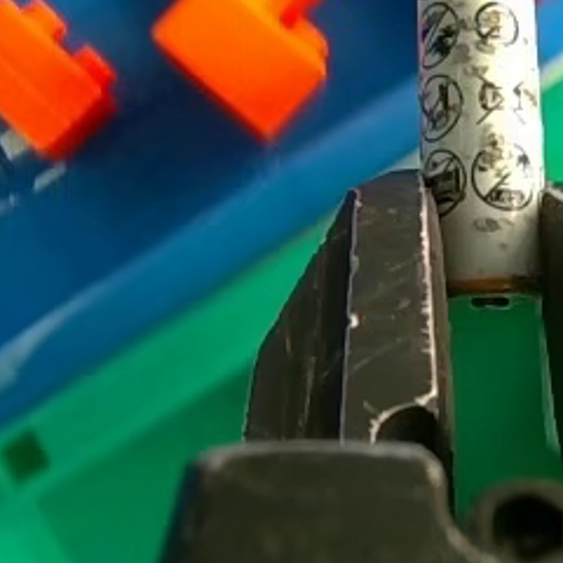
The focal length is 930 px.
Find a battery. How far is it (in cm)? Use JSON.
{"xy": [477, 80], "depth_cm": 11.0}
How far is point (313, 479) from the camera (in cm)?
5.7
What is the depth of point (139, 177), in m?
0.197
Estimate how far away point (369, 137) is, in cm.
15.3
